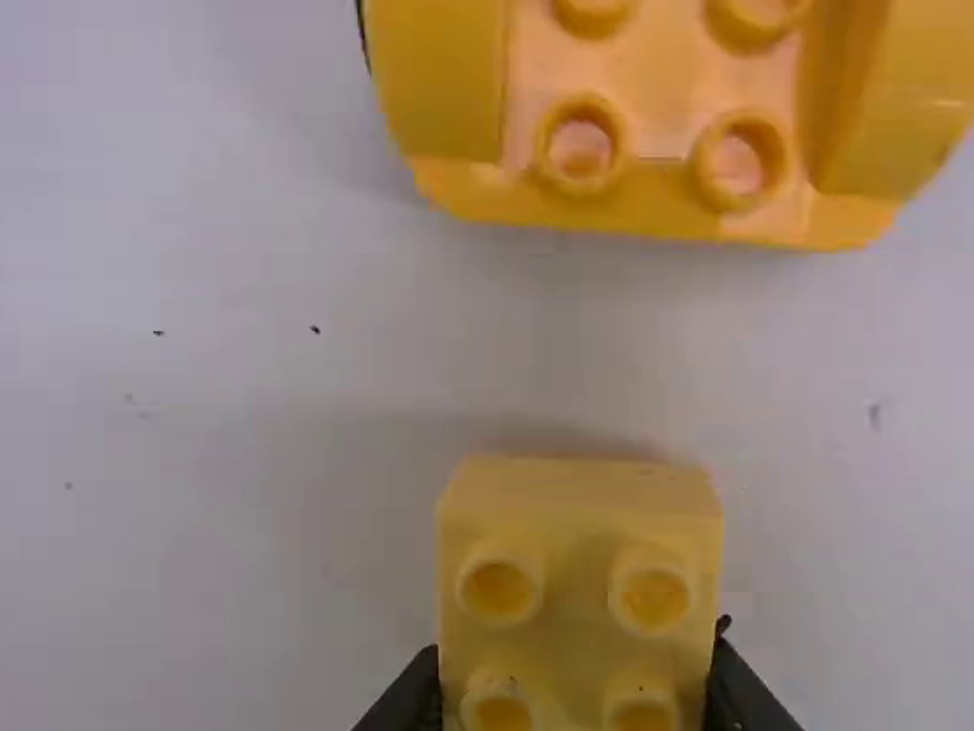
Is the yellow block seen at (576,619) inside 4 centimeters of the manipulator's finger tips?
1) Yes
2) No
1) Yes

